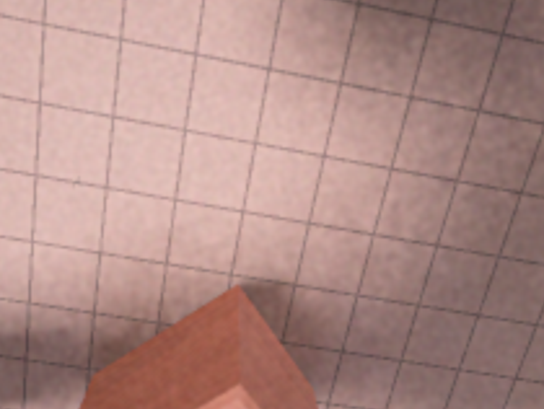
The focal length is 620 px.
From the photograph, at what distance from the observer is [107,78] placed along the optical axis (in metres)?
0.118

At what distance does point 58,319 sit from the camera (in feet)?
0.419

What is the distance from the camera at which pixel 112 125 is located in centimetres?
12.0

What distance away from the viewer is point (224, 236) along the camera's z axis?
0.126 metres

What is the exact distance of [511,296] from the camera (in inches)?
5.22

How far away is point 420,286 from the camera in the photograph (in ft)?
0.429

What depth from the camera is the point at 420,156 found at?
0.125 m

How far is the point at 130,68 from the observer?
0.386 feet

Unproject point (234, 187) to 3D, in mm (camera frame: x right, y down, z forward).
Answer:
(-7, -3, 124)

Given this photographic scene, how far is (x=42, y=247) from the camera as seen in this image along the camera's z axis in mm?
124
